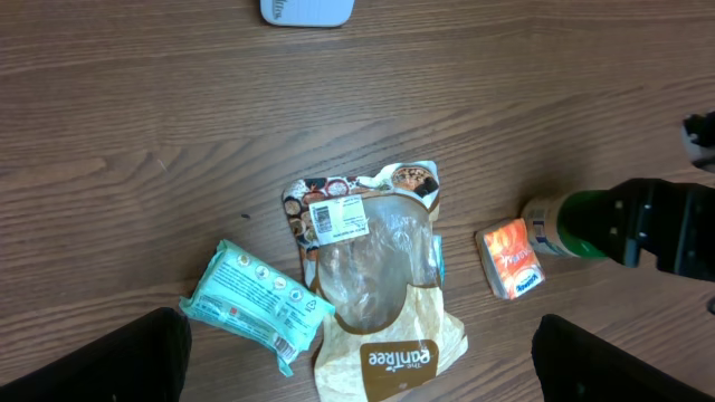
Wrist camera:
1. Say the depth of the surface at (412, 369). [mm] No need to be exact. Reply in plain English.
318 mm or so.
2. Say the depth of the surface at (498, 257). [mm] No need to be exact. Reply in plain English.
379 mm or so.
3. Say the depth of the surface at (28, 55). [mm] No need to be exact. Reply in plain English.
318 mm or so.
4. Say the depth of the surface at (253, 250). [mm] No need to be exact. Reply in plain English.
349 mm or so.
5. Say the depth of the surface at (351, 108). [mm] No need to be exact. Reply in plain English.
382 mm or so.
